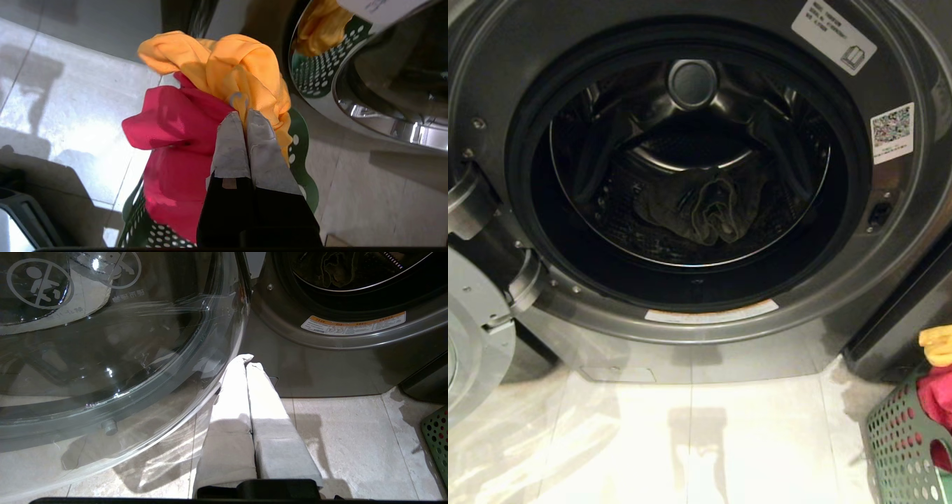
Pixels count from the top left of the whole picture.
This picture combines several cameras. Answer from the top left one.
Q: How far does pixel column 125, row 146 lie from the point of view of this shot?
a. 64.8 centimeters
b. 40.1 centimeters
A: a
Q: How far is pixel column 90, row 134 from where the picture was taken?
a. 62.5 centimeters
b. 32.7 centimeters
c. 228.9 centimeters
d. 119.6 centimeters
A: a
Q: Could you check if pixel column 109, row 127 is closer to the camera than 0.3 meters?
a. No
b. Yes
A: a
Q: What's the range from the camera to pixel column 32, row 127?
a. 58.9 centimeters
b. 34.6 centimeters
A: a
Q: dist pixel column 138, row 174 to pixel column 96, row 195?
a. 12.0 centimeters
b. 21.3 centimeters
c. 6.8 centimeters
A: a
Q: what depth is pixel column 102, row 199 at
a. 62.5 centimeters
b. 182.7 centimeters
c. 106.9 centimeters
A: a
